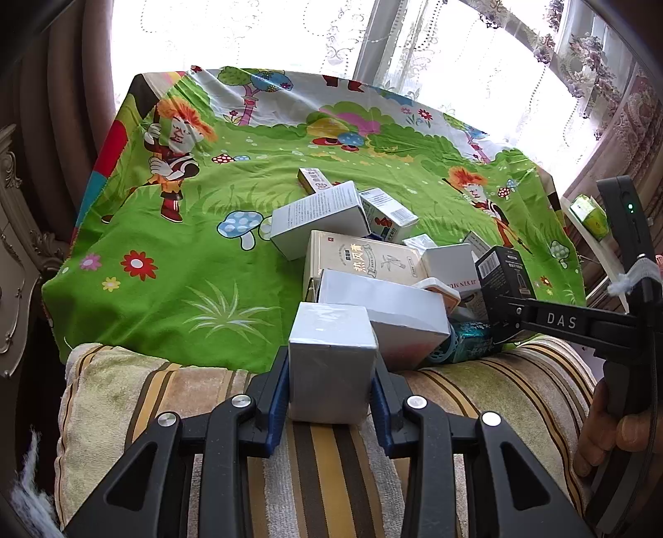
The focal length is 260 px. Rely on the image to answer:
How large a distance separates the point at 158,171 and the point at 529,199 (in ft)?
2.380

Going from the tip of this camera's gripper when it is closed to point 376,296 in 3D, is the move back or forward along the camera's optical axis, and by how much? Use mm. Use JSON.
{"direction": "forward", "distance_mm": 22}

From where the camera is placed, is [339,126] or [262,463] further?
[339,126]

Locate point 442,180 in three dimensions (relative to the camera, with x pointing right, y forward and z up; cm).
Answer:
(24.4, 46.9, 22.4)

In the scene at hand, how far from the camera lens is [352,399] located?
0.099 m

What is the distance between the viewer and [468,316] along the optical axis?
0.222 metres

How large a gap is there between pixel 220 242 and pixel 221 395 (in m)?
0.163

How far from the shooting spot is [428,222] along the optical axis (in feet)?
1.118

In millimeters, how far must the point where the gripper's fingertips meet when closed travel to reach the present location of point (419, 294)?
75

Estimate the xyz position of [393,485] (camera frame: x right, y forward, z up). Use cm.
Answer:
(2.8, 8.0, -8.3)

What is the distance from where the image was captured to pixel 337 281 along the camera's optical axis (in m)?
0.155

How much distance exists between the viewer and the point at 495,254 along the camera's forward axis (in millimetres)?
189

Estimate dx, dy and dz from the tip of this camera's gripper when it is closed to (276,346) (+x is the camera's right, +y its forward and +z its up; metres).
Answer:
(-0.038, 0.055, -0.010)

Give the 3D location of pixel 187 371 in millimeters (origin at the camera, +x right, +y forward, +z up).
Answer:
(-76, 119, -47)

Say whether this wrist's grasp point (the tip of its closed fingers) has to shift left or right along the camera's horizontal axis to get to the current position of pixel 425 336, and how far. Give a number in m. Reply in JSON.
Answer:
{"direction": "right", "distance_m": 0.061}

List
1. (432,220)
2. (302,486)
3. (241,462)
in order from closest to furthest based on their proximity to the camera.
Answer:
(241,462) < (302,486) < (432,220)

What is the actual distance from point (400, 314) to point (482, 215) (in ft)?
1.334

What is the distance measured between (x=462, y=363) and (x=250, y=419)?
7.05 inches

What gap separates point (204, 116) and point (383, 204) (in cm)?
35.0

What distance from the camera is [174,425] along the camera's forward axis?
2.38 inches

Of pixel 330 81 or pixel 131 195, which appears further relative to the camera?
pixel 330 81

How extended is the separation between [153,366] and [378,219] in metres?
0.247

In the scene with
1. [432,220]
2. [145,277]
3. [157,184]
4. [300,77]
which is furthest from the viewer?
[300,77]

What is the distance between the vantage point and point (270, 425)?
7.1 centimetres

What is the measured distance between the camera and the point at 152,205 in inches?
8.41

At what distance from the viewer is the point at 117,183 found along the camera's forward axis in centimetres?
20.5

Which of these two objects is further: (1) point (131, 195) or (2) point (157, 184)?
(2) point (157, 184)
